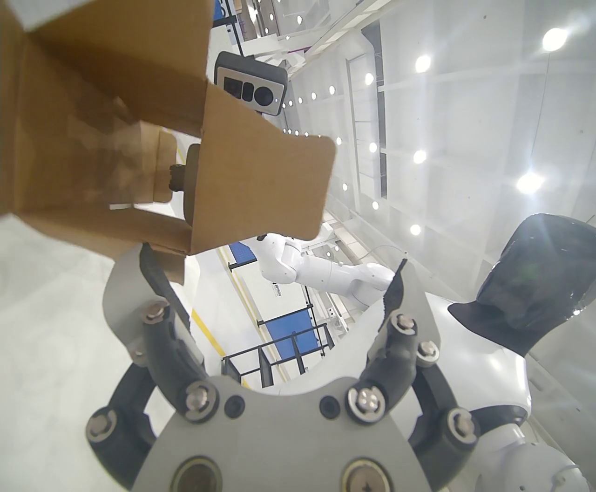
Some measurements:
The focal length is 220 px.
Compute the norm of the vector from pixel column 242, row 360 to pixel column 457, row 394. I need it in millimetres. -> 2582
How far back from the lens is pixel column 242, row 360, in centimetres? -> 254.7
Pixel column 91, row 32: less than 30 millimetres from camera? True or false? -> false
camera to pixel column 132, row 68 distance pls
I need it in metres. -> 0.083
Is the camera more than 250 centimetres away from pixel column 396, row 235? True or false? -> true
